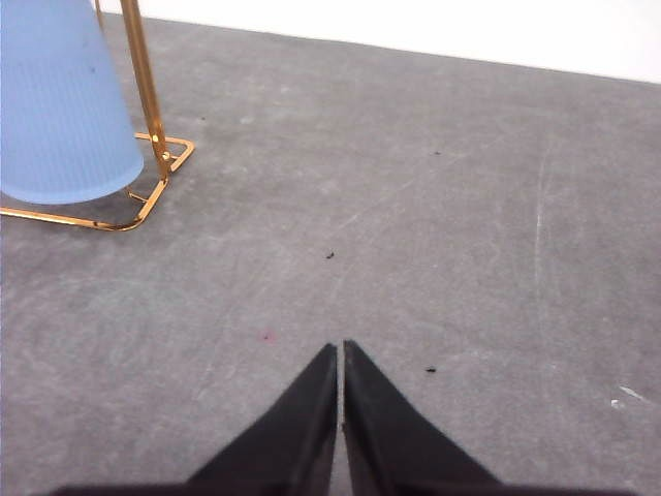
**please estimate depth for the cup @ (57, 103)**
Roughly 24.1 cm.

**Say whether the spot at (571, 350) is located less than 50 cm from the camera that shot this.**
Yes.

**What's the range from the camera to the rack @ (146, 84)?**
Roughly 30.9 cm.

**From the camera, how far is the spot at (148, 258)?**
Roughly 29.7 cm.

